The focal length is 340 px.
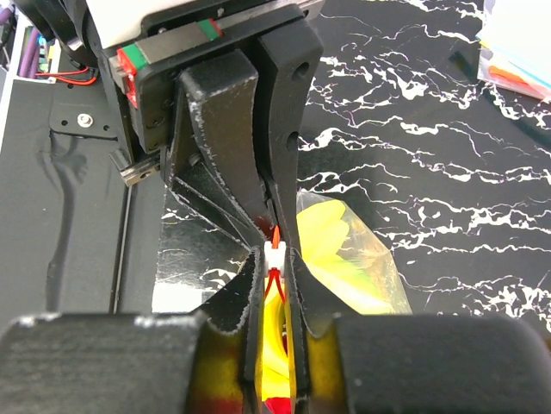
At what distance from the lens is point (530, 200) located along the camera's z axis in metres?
0.449

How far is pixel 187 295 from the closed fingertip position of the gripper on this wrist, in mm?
233

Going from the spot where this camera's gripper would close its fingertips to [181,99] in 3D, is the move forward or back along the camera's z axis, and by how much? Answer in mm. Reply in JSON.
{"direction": "back", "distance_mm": 46}

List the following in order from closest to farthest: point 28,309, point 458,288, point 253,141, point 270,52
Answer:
point 270,52
point 253,141
point 28,309
point 458,288

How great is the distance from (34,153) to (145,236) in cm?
13.7

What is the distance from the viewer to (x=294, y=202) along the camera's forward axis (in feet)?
0.525

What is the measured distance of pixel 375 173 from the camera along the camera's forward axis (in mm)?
409

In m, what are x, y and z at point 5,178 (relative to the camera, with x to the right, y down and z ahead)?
(-0.269, -0.031, 0.328)

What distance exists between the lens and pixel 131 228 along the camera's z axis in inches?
13.77

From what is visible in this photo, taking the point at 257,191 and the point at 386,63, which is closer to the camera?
the point at 257,191

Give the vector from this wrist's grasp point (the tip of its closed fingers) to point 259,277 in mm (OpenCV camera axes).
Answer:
(-5, 3, -38)

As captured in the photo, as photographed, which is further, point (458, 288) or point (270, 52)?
point (458, 288)

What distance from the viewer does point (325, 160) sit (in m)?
0.399

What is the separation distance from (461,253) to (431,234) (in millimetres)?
48

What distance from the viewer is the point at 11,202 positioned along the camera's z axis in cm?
32.7

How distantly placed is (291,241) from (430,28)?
433mm

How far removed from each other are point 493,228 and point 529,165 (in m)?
0.109

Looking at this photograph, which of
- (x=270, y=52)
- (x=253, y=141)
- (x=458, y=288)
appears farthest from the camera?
(x=458, y=288)

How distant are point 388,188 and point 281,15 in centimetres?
33.3

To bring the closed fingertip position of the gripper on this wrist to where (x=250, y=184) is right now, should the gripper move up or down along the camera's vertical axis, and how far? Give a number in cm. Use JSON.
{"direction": "up", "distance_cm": 3.0}

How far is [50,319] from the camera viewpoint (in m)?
0.034

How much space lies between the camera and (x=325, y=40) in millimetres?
418

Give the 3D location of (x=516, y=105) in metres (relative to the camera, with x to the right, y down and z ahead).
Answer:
(0.331, -0.146, 0.464)

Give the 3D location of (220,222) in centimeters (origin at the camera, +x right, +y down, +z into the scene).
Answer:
(-3.1, 0.6, 18.2)

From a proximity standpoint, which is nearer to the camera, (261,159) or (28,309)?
(261,159)

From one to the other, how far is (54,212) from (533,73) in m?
0.610

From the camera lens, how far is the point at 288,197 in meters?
0.155
